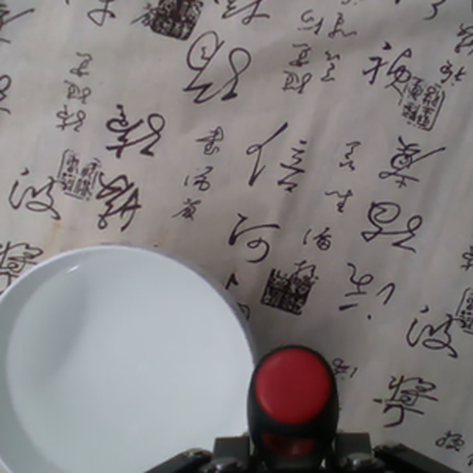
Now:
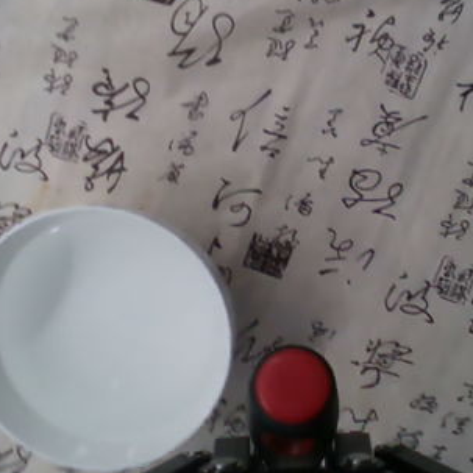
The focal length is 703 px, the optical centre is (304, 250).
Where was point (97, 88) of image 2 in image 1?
[111, 124]
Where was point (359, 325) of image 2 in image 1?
[381, 361]
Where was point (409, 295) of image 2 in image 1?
[432, 330]
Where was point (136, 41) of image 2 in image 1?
[151, 77]
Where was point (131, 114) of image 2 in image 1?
[146, 150]
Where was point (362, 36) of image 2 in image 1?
[379, 69]
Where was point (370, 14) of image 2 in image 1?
[387, 47]
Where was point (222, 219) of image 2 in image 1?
[239, 255]
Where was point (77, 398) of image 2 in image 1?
[91, 444]
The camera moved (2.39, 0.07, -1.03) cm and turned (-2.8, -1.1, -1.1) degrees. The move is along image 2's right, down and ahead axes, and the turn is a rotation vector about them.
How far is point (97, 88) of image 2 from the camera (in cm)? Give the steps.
In image 1: (111, 124)
Lens distortion: small
Corrected for the turn = (111, 124) rotated by (2.8, 1.1, 1.1) degrees = (126, 85)
Disparity in x = 126 - 97 = 29 px
Pixels from centre = 126 - 304 = -178 px
Depth = (focal length · move right - pixels from centre · move ahead) / disparity = (703 · 2.39 - (-178) · (-1.03)) / 29 = (1680.17 - 183.34) / 29 = 1496.83 / 29 = 51.6 cm
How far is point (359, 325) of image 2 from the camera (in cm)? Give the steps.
In image 1: (381, 361)
Lens distortion: small
Corrected for the turn = (381, 361) rotated by (2.8, 1.1, 1.1) degrees = (392, 328)
Disparity in x = 392 - 359 = 33 px
Pixels from centre = 392 - 304 = 88 px
Depth = (focal length · move right - pixels from centre · move ahead) / disparity = (703 · 2.39 - 88 · (-1.03)) / 33 = (1680.17 - (-90.64)) / 33 = 1770.81 / 33 = 53.7 cm
